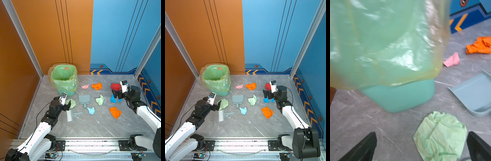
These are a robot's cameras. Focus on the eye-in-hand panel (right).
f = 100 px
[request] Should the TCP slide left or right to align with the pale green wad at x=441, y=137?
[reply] right
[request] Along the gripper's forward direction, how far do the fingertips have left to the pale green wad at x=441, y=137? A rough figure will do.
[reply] 8 cm
